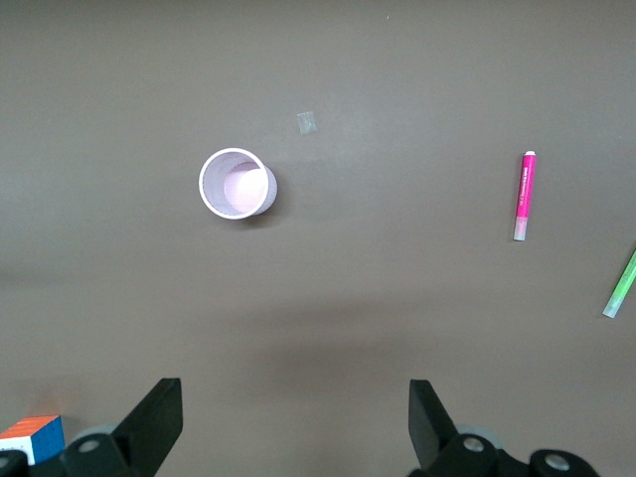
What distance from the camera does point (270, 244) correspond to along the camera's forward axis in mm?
587

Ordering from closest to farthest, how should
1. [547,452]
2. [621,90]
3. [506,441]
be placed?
[547,452]
[621,90]
[506,441]

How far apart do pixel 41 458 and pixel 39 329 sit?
196mm

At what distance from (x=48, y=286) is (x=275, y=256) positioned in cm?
36.8

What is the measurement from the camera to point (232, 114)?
56.4 cm

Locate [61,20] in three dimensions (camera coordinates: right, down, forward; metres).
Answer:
(-0.376, -0.322, 0.554)

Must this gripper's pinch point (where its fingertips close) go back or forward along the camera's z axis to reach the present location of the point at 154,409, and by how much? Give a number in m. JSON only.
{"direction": "back", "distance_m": 0.038}

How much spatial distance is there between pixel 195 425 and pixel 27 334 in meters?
0.309

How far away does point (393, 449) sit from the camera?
0.623 meters

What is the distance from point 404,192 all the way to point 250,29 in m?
0.323

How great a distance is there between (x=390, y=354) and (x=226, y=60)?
19.89 inches

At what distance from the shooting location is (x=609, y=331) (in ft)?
1.926

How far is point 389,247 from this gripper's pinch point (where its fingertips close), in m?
0.436

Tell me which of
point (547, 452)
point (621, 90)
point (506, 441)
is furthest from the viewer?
point (506, 441)

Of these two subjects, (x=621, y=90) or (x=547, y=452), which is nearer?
(x=547, y=452)

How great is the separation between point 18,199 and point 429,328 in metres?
0.667

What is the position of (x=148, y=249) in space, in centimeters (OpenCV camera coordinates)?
(-26.7, 1.1, 59.4)

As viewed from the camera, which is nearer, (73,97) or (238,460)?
(73,97)

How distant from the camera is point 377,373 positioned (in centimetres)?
60.7

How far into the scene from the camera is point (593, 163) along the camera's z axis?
1.834ft

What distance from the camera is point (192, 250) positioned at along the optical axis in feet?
1.942

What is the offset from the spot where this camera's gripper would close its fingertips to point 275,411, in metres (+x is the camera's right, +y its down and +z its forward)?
(-0.063, 0.211, 0.457)

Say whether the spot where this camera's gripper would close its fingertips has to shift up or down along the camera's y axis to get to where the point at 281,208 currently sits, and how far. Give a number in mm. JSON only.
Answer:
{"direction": "up", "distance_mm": 114}

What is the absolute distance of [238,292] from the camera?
1.962 ft

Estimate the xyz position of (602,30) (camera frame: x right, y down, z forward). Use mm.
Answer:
(391, -295, 532)

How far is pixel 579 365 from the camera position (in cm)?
59.5
